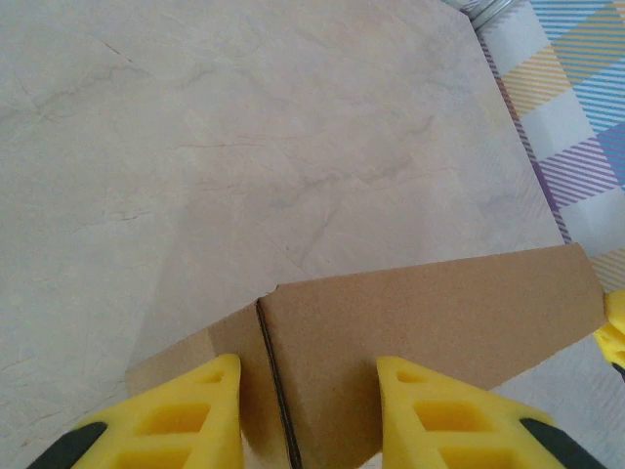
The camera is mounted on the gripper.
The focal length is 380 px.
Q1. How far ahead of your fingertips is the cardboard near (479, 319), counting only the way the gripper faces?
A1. Only counting the approach direction, the cardboard near (479, 319) is forward of the fingertip plane by 32mm.

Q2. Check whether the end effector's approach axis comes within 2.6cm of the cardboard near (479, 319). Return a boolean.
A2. False

